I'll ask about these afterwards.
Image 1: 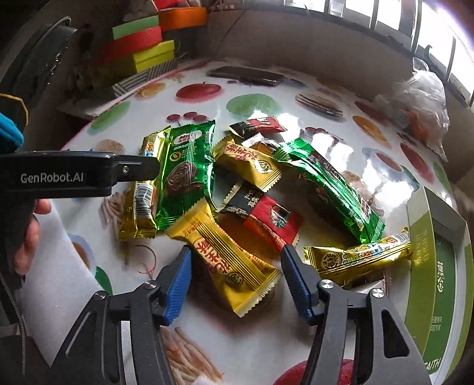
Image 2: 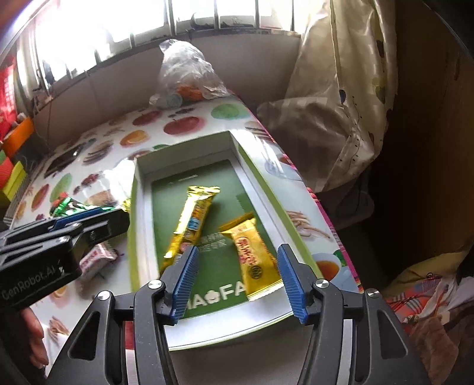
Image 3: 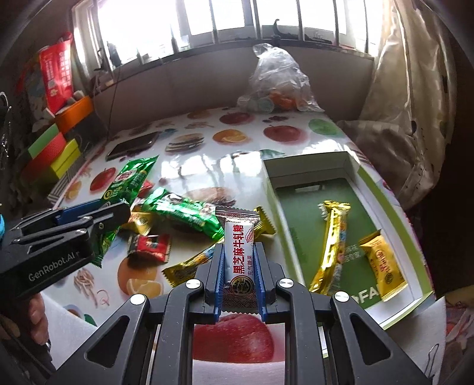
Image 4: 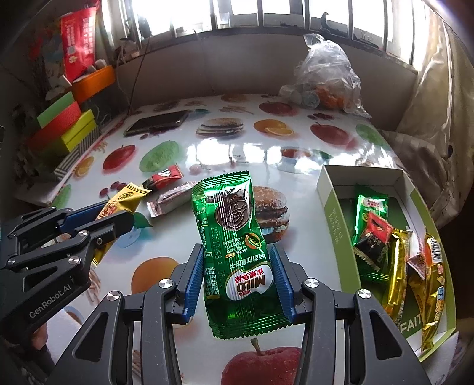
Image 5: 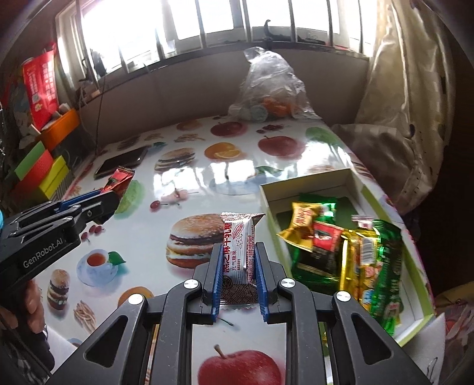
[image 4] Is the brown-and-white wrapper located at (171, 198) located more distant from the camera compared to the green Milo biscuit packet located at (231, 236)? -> yes
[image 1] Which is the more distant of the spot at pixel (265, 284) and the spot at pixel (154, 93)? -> the spot at pixel (154, 93)
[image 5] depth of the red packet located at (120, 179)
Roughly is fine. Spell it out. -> fifteen centimetres
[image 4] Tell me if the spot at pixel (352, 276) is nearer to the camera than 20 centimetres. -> yes
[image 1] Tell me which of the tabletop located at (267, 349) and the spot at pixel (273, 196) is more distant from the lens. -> the spot at pixel (273, 196)
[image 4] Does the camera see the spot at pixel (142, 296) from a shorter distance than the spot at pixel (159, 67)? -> yes
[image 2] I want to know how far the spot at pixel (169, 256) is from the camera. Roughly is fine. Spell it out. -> fifteen centimetres
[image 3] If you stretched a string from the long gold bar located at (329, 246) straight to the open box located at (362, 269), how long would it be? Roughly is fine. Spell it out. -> five centimetres
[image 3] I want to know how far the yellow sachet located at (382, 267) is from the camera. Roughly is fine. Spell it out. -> fourteen centimetres
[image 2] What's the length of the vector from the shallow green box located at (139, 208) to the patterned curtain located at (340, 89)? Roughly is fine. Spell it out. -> fifty-four centimetres
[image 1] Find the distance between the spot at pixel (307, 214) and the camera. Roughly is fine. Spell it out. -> fifteen centimetres
